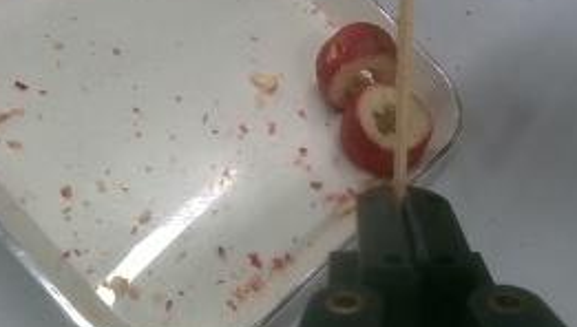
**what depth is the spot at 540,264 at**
6.9 in

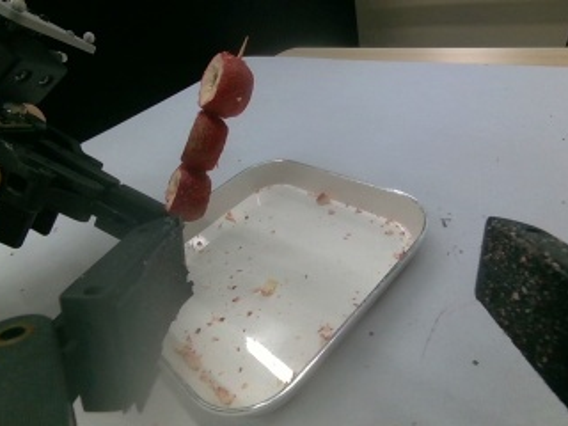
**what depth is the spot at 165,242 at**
3.3 in

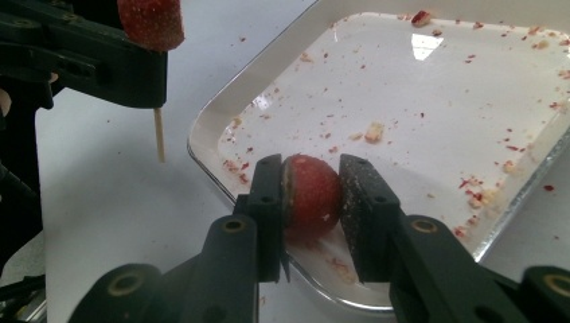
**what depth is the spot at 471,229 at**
3.6 in

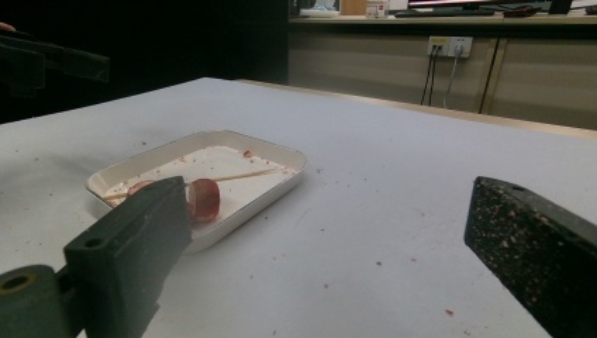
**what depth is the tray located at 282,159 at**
11.8 in

